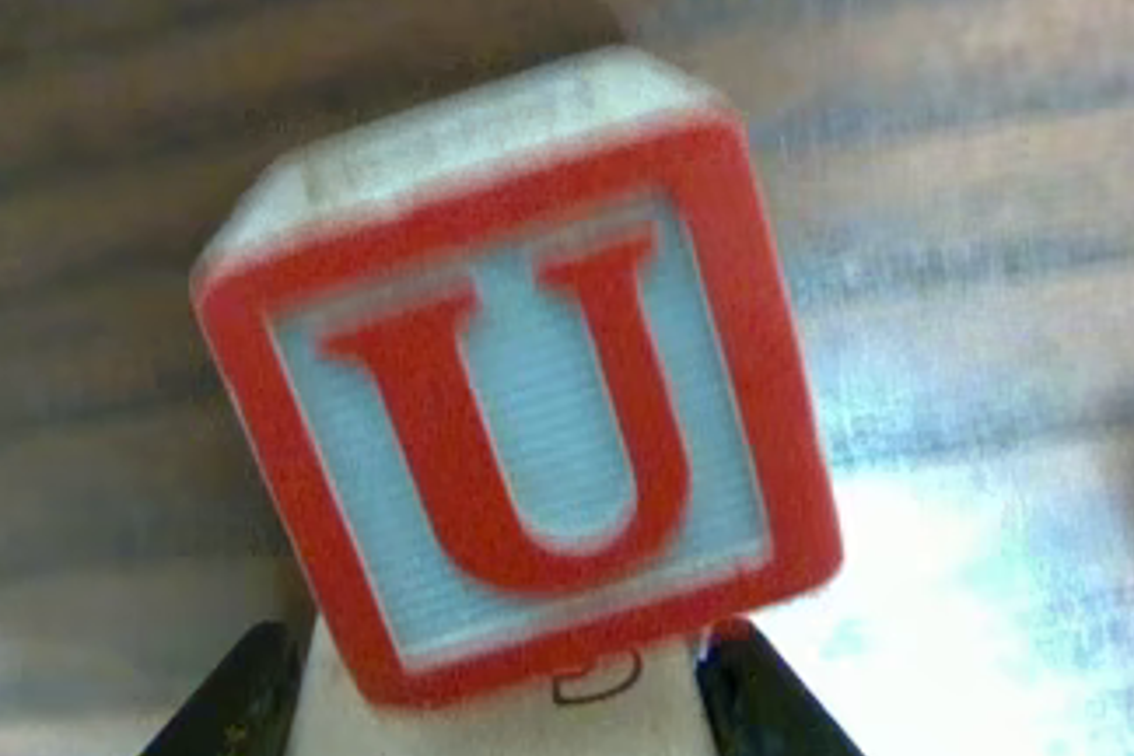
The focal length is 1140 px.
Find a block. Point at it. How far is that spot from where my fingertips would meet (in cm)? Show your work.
Where the fingertips would meet: at (465, 696), depth ≈ 9.5 cm
Block: at (495, 302), depth ≈ 6.0 cm
Ahead = object depth − fingertip depth = 6.0 − 9.5 = -3.5 cm
Right of the fingertips ≈ 0.2 cm
Down from the fingertips ≈ -3.3 cm
Distance = √(ahead² + right² + down²) = √((-3.5)² + 0.2² + (-3.3)²) = 4.8 cm
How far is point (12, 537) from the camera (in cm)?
9.7
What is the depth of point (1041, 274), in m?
0.093
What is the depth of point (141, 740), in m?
0.103
